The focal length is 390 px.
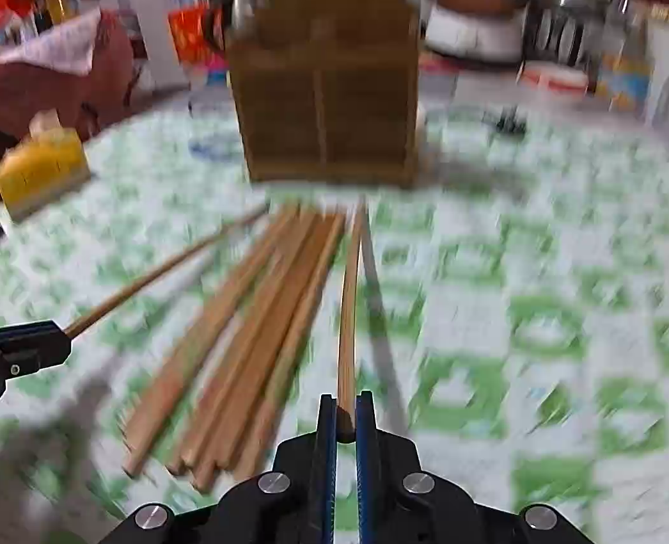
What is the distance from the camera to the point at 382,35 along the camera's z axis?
0.285 metres

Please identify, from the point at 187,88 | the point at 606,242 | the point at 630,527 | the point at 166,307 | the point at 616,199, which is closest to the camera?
the point at 630,527

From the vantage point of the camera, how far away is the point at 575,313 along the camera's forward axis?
7.60 inches

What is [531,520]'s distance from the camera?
2.18 inches

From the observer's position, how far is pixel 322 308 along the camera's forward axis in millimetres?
215

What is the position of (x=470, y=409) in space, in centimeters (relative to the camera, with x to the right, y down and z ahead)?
(5.9, 5.9, 15.7)

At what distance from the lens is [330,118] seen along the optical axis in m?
0.290

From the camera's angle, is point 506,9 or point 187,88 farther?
point 187,88

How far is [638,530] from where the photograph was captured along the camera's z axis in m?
0.098

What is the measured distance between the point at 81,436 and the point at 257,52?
0.287 meters

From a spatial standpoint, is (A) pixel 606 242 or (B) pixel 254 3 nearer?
(A) pixel 606 242

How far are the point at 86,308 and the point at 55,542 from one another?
0.157 meters

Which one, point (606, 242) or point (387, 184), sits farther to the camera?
point (387, 184)

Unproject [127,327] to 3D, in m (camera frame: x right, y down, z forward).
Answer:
(-0.125, 0.031, 0.212)

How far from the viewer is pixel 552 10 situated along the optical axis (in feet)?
1.987

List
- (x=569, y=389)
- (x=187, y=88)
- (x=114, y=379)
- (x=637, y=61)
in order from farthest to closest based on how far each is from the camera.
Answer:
(x=187, y=88) > (x=637, y=61) > (x=114, y=379) > (x=569, y=389)

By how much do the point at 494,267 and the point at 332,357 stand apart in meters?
0.116

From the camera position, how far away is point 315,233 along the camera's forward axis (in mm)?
269

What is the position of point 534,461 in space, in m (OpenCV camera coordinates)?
(0.083, 0.077, 0.133)

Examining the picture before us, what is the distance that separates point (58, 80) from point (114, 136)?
3.998ft

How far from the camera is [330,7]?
278mm

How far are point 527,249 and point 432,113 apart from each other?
295mm
